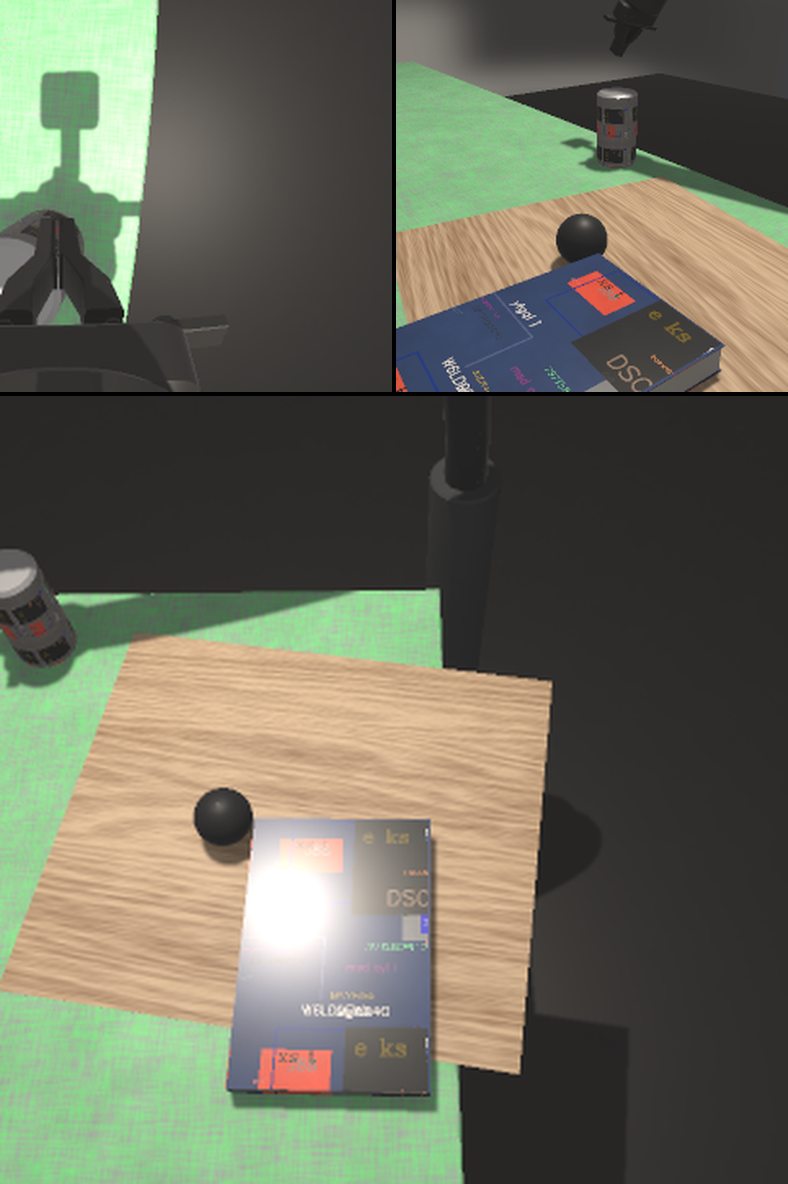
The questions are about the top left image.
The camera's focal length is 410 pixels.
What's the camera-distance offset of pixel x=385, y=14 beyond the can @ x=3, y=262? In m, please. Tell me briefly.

1.10 m, approximately.

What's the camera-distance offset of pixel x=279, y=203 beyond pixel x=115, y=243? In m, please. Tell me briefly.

0.98 m, approximately.

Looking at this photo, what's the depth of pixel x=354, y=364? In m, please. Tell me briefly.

About 1.46 m.

